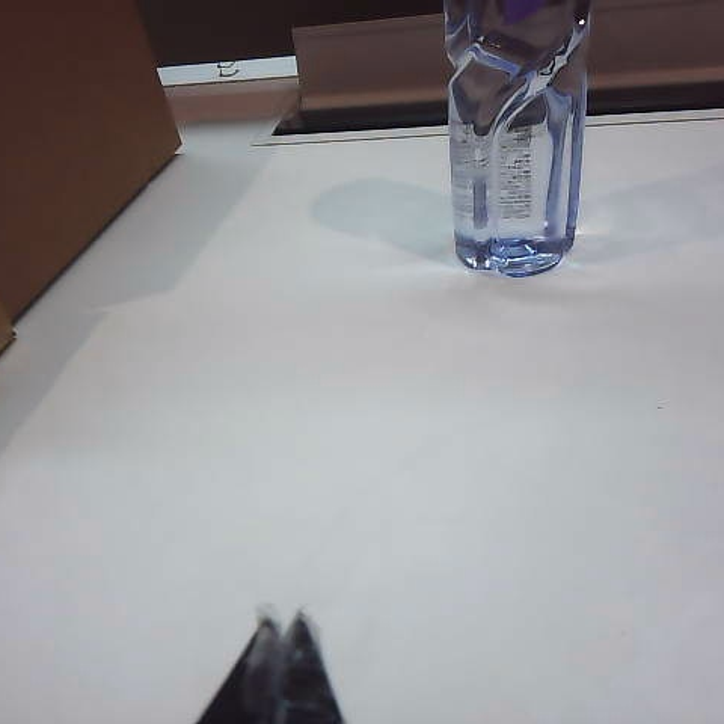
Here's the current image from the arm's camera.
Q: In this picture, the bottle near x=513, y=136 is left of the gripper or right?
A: Right.
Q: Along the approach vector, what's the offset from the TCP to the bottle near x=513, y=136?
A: About 25.3 centimetres.
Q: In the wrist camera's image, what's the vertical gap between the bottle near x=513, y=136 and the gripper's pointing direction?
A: Up by 0.6 centimetres.
